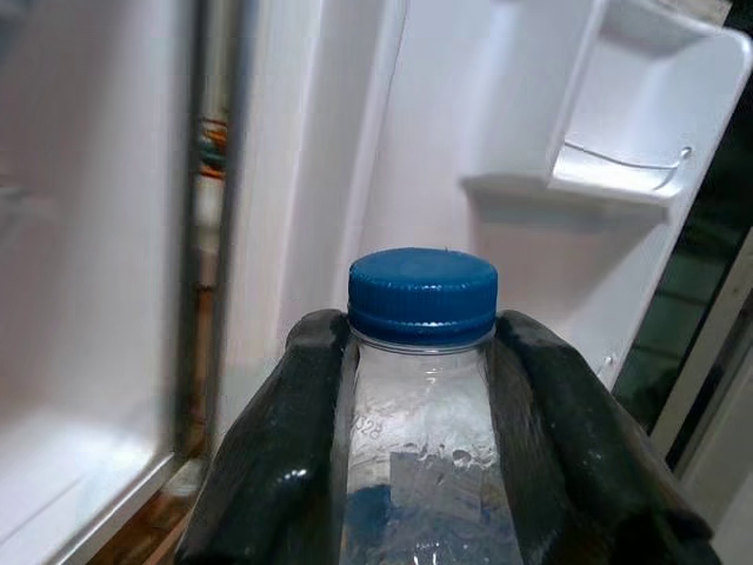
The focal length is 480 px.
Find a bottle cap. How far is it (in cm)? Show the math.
Location: (422, 296)
Endpoints: (348, 292), (496, 302)
Size in pixels = √((496 - 348)² + (302 - 292)²) = 148 px
True size ≈ 2.7 cm
Distance = focal length × true size / size in pixels = 480 × 2.7 / 148 = 8.8 cm
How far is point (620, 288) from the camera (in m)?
0.429
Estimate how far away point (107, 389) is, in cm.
37.2
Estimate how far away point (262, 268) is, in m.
0.314
